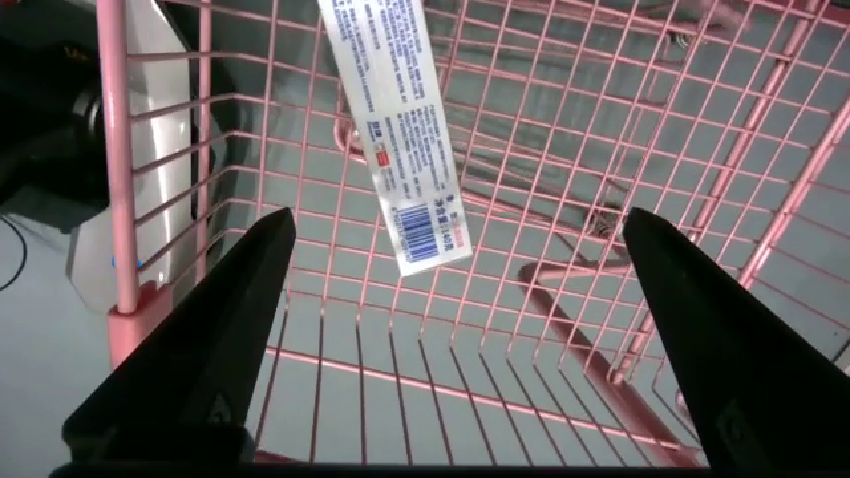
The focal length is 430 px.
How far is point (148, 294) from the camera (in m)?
0.195
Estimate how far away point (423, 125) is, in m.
0.211
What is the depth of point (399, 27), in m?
0.187
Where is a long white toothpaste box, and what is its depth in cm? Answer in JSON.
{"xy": [396, 126], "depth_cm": 20.9}
